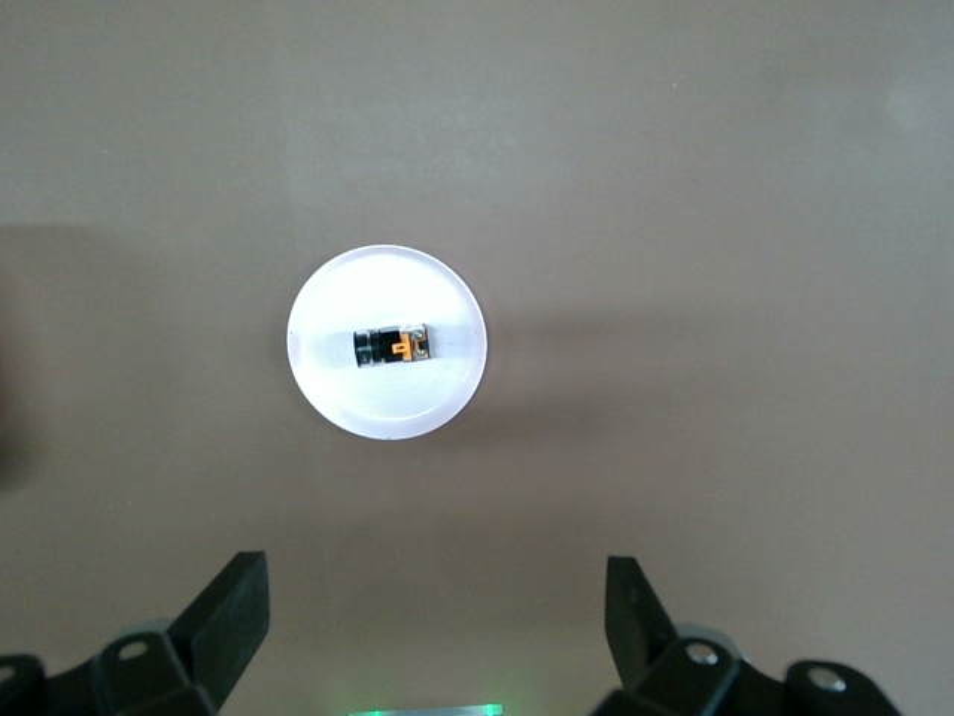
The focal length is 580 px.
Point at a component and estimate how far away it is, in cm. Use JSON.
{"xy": [395, 343], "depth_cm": 51.7}
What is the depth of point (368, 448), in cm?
57.9
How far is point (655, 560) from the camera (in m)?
0.619
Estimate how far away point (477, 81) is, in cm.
50.3
